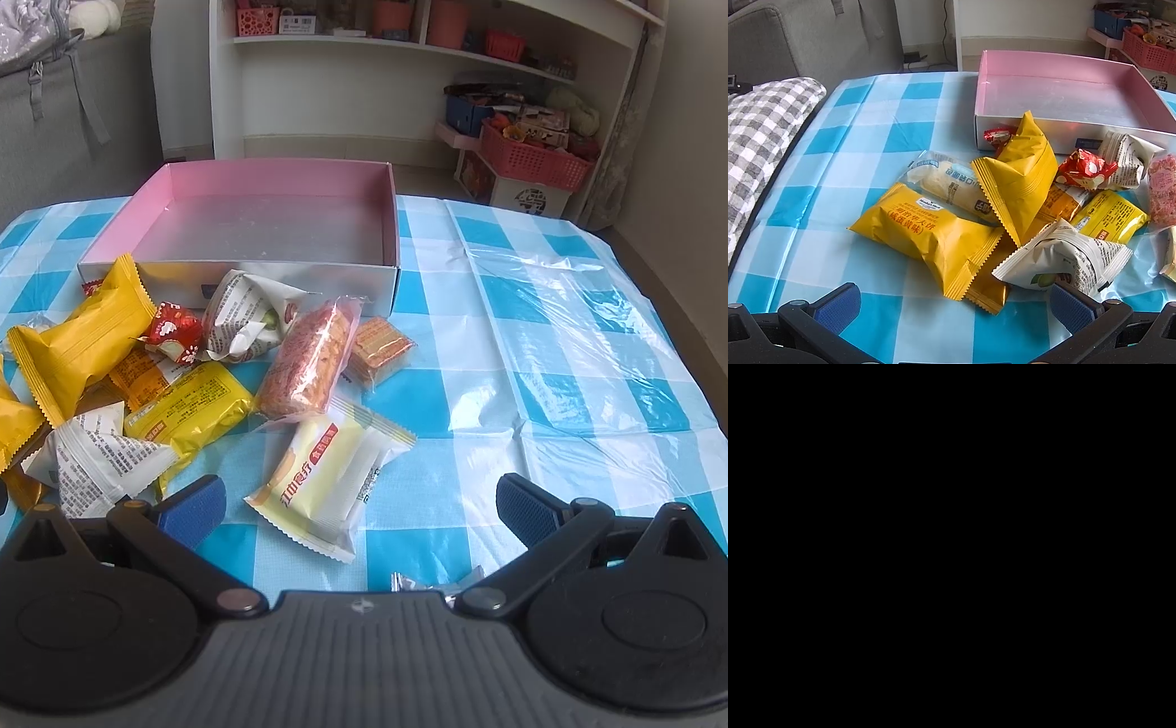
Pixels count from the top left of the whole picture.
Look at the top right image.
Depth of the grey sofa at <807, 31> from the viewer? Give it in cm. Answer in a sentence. Its depth is about 43.9 centimeters.
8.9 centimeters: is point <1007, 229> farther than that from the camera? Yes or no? Yes
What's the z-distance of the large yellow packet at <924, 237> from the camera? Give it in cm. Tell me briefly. Estimated at 20.1 centimeters.
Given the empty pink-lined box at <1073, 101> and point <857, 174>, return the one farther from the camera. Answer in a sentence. The empty pink-lined box at <1073, 101> is more distant.
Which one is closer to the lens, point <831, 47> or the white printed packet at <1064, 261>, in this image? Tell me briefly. Looks like the white printed packet at <1064, 261>.
